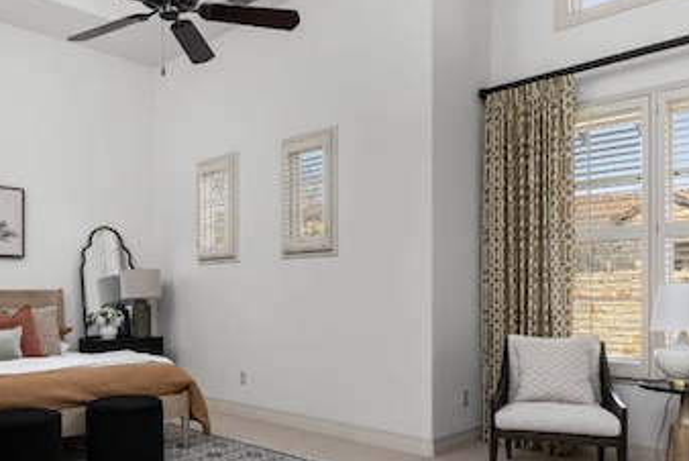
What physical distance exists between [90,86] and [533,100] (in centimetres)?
423

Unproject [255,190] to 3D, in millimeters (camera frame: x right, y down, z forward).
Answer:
(-827, -353, 6107)

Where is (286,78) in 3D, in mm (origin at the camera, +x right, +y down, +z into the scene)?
(-526, -1303, 5921)

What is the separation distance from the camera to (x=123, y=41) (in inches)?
255

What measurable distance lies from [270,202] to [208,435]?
2129 millimetres

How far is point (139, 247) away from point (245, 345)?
177 centimetres

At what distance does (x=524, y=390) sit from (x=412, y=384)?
845 mm

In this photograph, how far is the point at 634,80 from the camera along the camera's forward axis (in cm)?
478

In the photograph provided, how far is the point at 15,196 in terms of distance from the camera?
588 centimetres

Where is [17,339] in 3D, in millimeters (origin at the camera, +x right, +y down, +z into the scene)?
(-2509, 832, 4805)

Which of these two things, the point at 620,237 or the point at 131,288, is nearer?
the point at 620,237

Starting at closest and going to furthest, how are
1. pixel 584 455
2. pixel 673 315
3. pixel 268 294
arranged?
pixel 673 315, pixel 584 455, pixel 268 294

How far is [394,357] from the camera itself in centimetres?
495

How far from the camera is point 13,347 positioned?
4.72 metres

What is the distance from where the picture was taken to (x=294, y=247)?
18.6ft

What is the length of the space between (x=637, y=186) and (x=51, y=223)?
4.97 m

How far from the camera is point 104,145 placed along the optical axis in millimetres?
6701

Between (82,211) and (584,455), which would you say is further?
(82,211)

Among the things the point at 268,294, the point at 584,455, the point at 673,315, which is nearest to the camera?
the point at 673,315

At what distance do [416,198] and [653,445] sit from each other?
228 centimetres

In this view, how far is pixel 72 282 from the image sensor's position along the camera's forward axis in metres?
6.26

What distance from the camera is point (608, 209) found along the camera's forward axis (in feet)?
15.8
